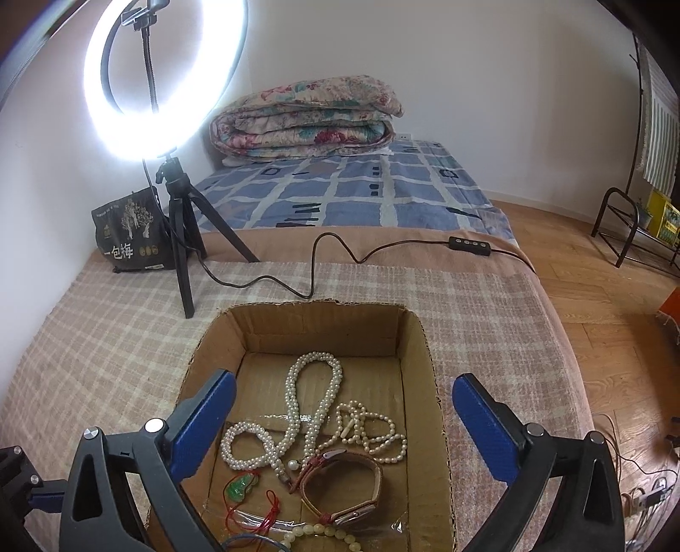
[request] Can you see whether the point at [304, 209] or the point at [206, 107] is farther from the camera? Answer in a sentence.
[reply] The more distant is the point at [304, 209].
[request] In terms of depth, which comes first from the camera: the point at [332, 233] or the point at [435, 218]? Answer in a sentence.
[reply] It's the point at [332, 233].
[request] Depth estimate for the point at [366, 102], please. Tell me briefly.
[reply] Looks like 691 millimetres.
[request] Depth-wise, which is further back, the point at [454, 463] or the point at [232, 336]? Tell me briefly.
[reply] The point at [232, 336], by depth.
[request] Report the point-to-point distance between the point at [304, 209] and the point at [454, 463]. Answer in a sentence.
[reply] The distance is about 521 millimetres.
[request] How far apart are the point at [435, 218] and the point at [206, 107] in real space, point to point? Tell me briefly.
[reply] Approximately 434 millimetres.
